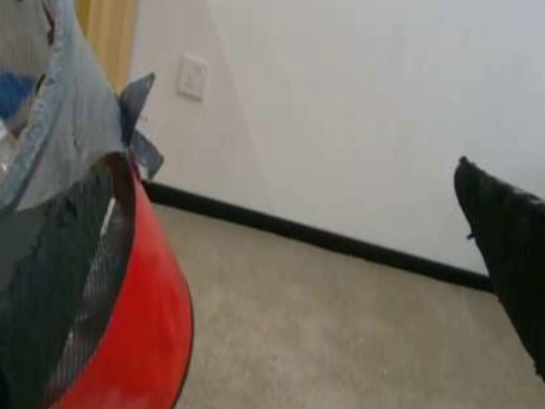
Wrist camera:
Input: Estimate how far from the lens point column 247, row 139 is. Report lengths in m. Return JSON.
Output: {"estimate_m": 1.373}
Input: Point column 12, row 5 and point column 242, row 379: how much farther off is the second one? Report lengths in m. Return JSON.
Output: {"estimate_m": 0.523}
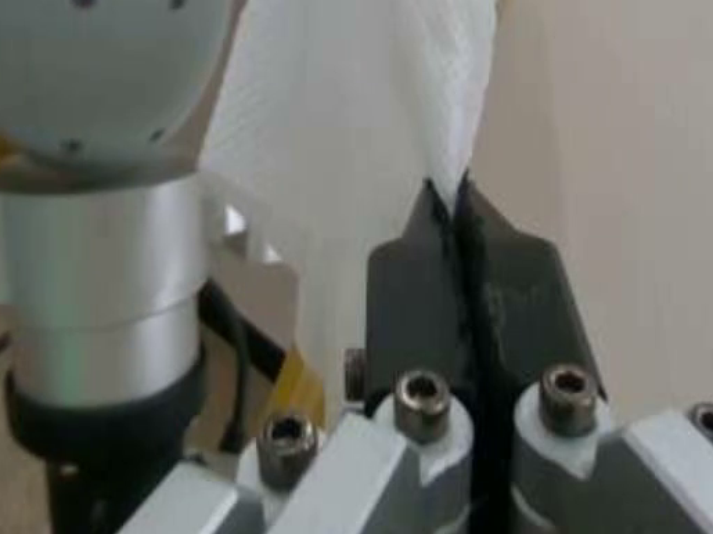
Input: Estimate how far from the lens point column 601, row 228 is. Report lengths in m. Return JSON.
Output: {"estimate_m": 1.150}
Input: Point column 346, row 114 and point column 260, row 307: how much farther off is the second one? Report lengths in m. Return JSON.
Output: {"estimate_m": 1.072}
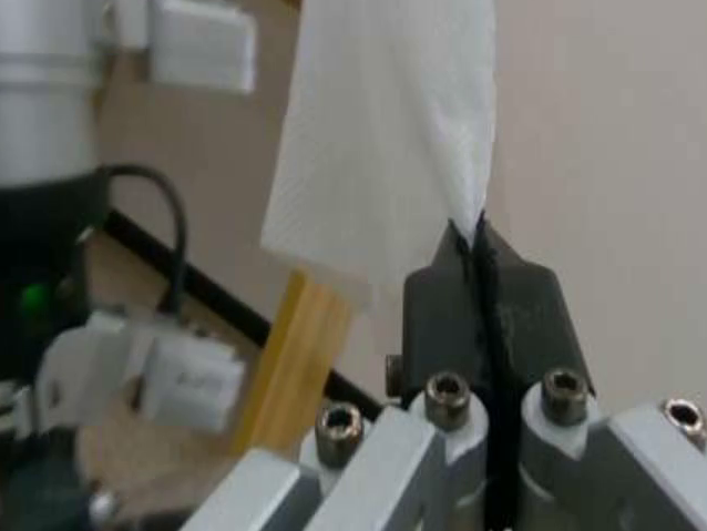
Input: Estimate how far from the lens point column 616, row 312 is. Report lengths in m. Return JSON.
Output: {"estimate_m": 1.093}
